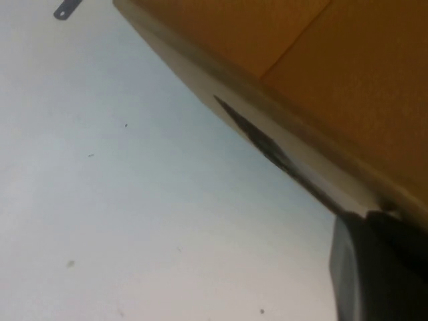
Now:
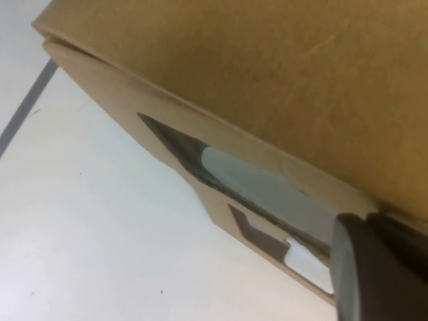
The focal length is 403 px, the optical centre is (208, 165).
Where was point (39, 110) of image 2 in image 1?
out of view
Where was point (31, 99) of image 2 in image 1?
out of view
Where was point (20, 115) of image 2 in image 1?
out of view
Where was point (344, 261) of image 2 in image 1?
on the gripper
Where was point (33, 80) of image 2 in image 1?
out of view
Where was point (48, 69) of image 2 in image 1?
out of view
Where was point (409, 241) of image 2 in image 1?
on the gripper
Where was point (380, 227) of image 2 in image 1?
on the gripper
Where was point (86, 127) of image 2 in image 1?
out of view
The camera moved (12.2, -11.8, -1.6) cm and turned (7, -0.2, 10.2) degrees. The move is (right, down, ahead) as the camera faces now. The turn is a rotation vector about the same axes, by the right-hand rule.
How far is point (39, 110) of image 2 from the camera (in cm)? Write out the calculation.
Same point in image 1: out of view, so can't triangulate
Estimated depth ≈ 62.4 cm
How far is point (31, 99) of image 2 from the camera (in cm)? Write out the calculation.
Same point in image 1: out of view, so can't triangulate
Estimated depth ≈ 64.4 cm
